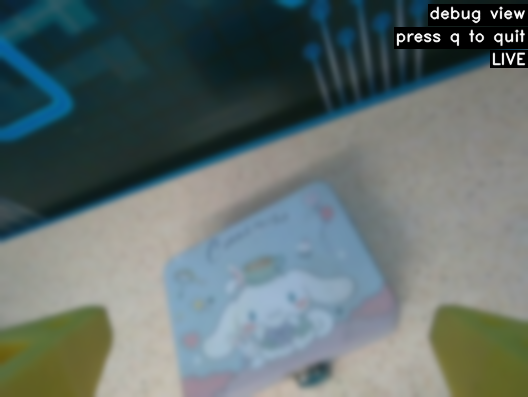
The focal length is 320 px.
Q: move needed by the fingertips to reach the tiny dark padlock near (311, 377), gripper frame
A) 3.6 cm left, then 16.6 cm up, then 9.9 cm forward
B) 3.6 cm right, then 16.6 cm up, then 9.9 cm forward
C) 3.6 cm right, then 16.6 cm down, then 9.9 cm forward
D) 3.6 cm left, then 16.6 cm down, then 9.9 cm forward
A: C
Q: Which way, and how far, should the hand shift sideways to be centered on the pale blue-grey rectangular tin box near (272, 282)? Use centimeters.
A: 0.4 cm right.
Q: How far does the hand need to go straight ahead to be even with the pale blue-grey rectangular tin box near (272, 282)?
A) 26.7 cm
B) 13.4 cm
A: B
